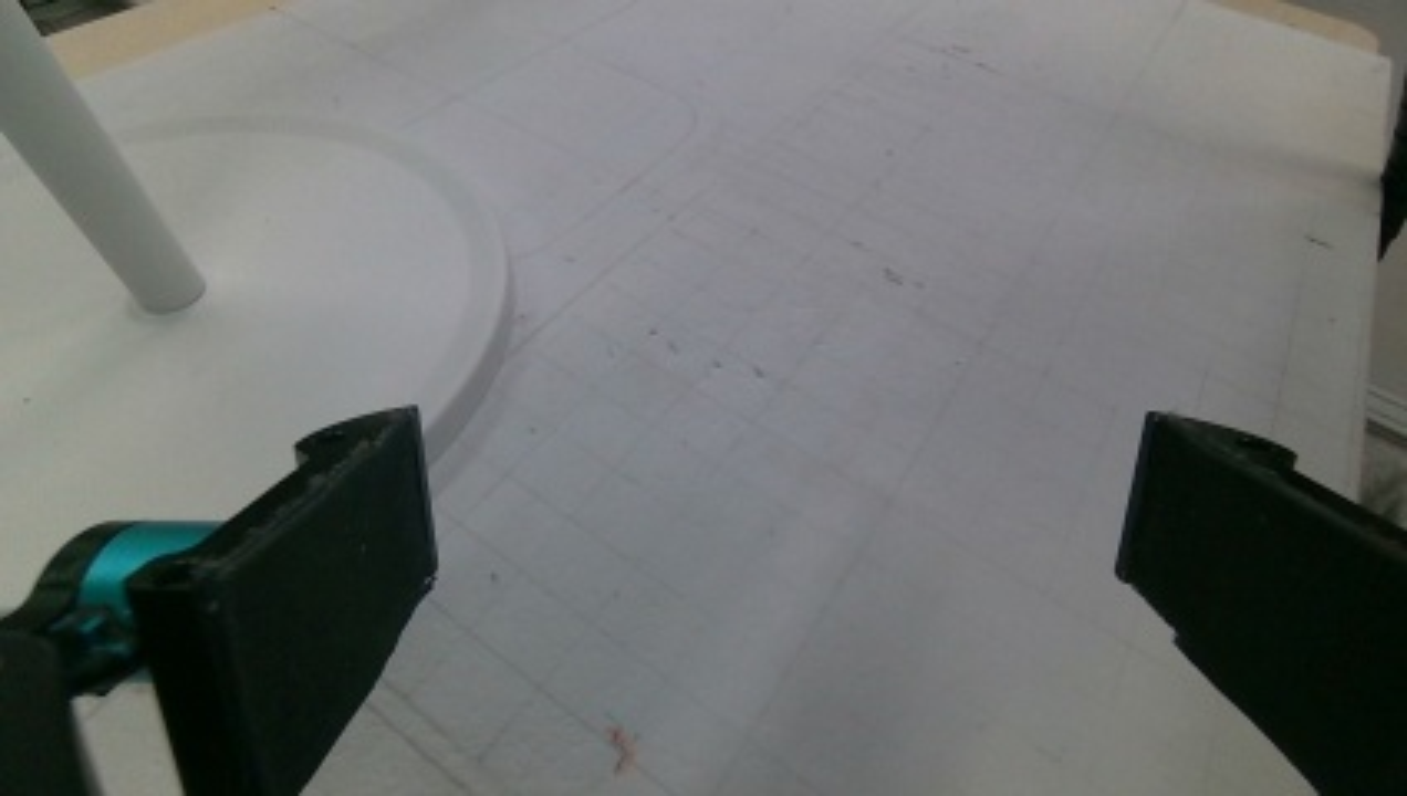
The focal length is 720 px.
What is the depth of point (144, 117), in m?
0.30
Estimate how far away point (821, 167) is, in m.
0.31
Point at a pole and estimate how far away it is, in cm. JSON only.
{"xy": [94, 184], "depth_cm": 18.9}
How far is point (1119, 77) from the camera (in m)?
0.39
